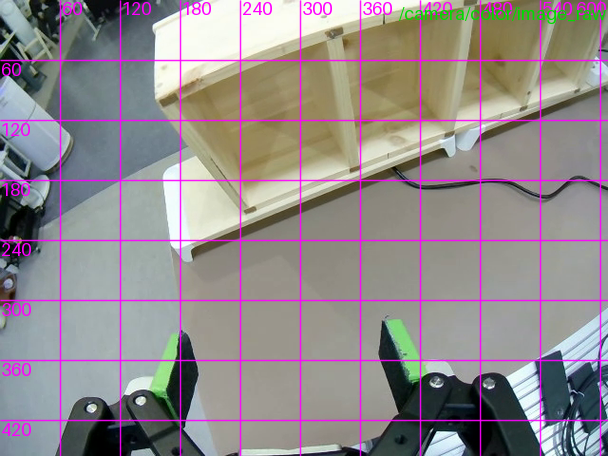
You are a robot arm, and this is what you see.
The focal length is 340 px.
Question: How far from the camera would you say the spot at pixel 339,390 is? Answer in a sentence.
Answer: Along the camera's viewing axis, the spot at pixel 339,390 is 0.49 m out.

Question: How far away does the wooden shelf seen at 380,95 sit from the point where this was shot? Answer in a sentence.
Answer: The depth of the wooden shelf seen at 380,95 is 0.61 m.

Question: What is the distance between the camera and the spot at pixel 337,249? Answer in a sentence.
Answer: The spot at pixel 337,249 appears at a camera distance of 0.59 m.

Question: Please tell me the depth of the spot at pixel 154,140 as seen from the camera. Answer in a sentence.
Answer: The distance between the lens and the spot at pixel 154,140 is 1.96 m.

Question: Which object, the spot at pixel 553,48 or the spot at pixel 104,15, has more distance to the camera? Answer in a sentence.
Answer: In this photo, of the spot at pixel 553,48 and the spot at pixel 104,15, the more distant one is the spot at pixel 104,15.

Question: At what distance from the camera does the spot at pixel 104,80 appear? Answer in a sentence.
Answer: Judging by eye, the spot at pixel 104,80 is 2.49 m from the camera.

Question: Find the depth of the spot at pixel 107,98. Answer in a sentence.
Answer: The distance from the camera to the spot at pixel 107,98 is 2.33 m.

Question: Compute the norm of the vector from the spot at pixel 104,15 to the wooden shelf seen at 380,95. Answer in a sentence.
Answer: The distance from the spot at pixel 104,15 to the wooden shelf seen at 380,95 is 4.27 m.

